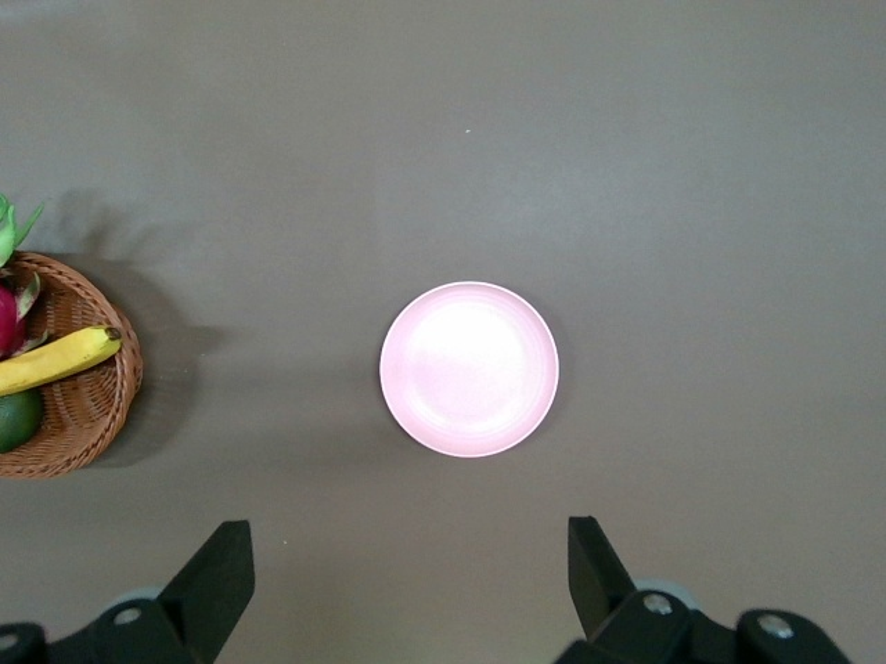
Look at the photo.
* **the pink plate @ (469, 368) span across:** 19.7 centimeters
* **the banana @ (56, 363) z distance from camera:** 53.6 centimeters
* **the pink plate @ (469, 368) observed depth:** 60.9 centimeters
